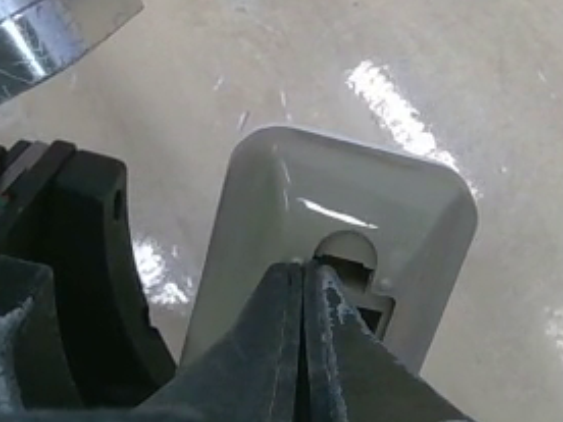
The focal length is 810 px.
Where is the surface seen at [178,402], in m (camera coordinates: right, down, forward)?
(-0.011, 0.020, 0.086)

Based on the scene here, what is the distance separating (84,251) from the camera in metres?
0.176

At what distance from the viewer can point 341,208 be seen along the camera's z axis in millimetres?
148

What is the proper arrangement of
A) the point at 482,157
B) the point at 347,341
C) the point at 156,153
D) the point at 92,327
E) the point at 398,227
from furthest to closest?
the point at 156,153 → the point at 482,157 → the point at 92,327 → the point at 398,227 → the point at 347,341

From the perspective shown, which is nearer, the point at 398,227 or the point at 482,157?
the point at 398,227

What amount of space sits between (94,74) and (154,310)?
0.361 ft

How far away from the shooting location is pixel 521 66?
0.320 m

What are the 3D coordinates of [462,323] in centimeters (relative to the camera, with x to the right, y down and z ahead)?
(6.9, 4.3, 30.5)

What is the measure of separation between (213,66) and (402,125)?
87 mm

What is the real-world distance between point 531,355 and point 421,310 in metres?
0.164

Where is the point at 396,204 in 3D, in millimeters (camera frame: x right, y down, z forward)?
(21, -1, 147)

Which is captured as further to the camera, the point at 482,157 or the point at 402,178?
the point at 482,157

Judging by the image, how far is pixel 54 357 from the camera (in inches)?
5.78

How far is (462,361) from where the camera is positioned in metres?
0.302

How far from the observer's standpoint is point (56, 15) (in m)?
0.108

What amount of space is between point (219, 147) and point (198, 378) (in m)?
0.252

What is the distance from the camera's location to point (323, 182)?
149 mm

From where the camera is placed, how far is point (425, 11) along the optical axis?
0.333 meters

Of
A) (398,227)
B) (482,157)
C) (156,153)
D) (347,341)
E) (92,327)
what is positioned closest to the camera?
(347,341)

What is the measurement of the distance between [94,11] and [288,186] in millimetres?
49

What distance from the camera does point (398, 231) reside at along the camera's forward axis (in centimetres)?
14.6

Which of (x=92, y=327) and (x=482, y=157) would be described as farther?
(x=482, y=157)

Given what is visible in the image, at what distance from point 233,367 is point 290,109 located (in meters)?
0.250
